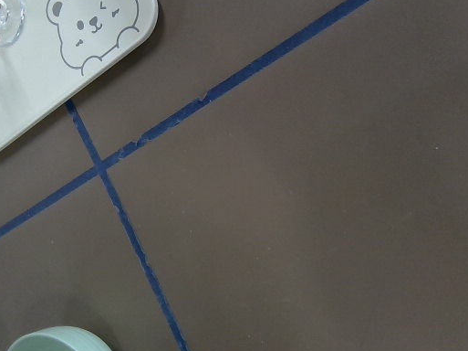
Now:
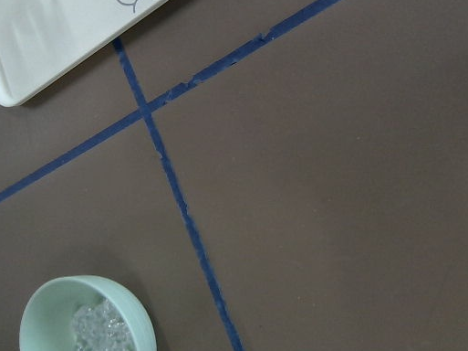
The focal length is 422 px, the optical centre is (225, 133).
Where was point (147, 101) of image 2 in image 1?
[101, 158]
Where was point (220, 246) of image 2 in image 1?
[177, 292]
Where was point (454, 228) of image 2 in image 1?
[377, 272]
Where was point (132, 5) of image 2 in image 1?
[80, 69]
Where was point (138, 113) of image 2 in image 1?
[94, 170]
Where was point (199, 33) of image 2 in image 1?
[144, 95]
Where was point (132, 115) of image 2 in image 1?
[89, 172]
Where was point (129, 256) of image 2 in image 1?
[96, 303]
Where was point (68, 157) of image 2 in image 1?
[33, 211]
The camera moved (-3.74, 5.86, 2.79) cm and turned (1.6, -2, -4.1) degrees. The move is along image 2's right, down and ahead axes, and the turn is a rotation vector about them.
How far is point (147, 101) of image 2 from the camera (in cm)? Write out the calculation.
Same point in image 1: (101, 158)
Lens distortion: small
Corrected for the turn = (101, 158) rotated by (-1.6, 2, 4.1) degrees = (115, 161)
Shift in y = 161 − 101 = 60 px
Pixels from centre = 161 − 133 = 28 px
Depth = (focal length × move down − pixels from centre × move ahead) / shift = (422 × 5.86 − 28 × 2.79) / 60 = (2472.92 − 78.12) / 60 = 2394.8 / 60 = 39.9 cm
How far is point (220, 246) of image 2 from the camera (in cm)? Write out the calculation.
Same point in image 1: (177, 292)
Lens distortion: small
Corrected for the turn = (177, 292) rotated by (-1.6, 2, 4.1) degrees = (180, 302)
Shift in y = 302 − 246 = 56 px
Pixels from centre = 302 − 133 = 169 px
Depth = (focal length × move down − pixels from centre × move ahead) / shift = (422 × 5.86 − 169 × 2.79) / 56 = (2472.92 − 471.51) / 56 = 2001.41 / 56 = 35.7 cm
